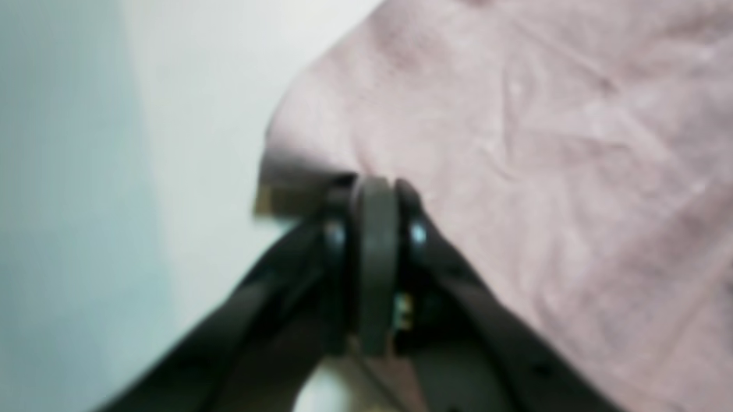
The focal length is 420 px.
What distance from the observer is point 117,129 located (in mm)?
125

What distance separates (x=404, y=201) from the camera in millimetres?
103

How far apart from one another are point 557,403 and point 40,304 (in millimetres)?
143

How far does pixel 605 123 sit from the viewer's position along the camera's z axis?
0.136m

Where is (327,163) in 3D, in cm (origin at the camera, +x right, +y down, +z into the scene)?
(-1.1, -1.2, 12.3)

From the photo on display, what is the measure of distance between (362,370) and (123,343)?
7.1cm

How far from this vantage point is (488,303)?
3.02 inches

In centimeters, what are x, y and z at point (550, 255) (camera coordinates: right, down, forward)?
(5.8, 1.6, 13.2)

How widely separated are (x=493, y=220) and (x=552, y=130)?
0.112ft

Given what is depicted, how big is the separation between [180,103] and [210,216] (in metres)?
0.034

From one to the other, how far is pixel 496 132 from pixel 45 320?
0.492ft

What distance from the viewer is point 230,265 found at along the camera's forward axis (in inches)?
4.73

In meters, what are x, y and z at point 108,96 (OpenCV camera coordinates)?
(-0.076, -0.032, 0.126)

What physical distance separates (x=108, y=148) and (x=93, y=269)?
0.119ft

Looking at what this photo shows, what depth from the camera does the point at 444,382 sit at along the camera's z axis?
8.2cm

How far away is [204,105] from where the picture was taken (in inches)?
4.87

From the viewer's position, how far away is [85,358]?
0.123m

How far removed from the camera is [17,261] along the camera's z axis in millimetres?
127
